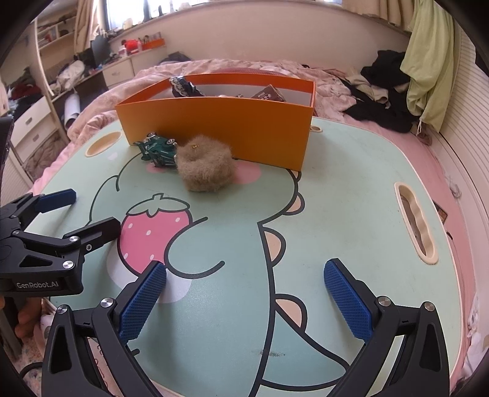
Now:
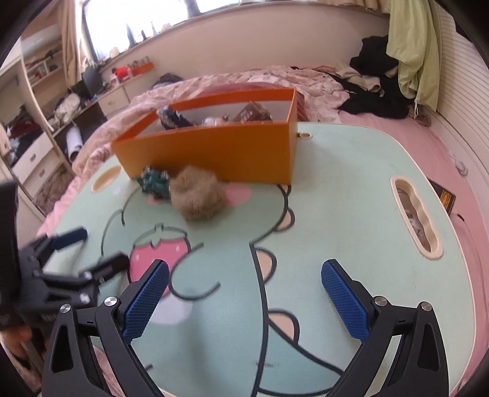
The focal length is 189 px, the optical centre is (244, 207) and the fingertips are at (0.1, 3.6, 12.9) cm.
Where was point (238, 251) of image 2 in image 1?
[245, 229]
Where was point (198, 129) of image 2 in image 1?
[216, 97]
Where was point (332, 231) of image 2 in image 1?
[340, 222]
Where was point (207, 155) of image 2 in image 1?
[221, 127]
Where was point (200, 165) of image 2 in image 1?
[212, 136]
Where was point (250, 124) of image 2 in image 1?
[273, 101]
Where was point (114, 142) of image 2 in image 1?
[119, 105]
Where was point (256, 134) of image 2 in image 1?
[277, 113]
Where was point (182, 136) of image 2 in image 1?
[196, 104]
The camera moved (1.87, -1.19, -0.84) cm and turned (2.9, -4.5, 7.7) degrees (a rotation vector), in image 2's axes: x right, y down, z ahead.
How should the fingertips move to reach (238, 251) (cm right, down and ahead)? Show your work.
In image 1: (245, 229)
Lens distortion: small
With the camera's turn undone = (245, 229) rotated by (-2.9, 4.5, -7.7) degrees = (264, 238)
Disparity in x = 264 - 238 = 26 px
Pixels from centre = 264 - 244 = 20 px
Depth = (focal length * move right - pixels from centre * move ahead) / disparity = (189 * 1.87 - 20 * (-0.84)) / 26 = (353.43 - (-16.8)) / 26 = 370.23 / 26 = 14.2 cm
Right of the camera = (x - centre x) * depth / focal length = (238 - 244) * 14.2 / 189 = -0.5 cm
Down from the camera = (y - centre y) * depth / focal length = (251 - 207) * 14.2 / 189 = 3.3 cm
From the fingertips = (right, down, depth) - fingertips = (-0.5, 3.3, 14.2) - (0.1, 3.6, 12.9) = (-0.6, -0.3, 1.3) cm
Between the fingers? maybe
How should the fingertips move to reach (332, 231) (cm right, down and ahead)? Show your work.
In image 1: (340, 222)
Lens distortion: too large to triangulate
Estimated depth ≈ 14.0 cm
Right of the camera ≈ 7.1 cm
Down from the camera ≈ 1.9 cm
From the fingertips = (right, down, depth) - fingertips = (7.1, 1.9, 14.0) - (0.1, 3.6, 12.9) = (7.0, -1.7, 1.1) cm
Between the fingers? no
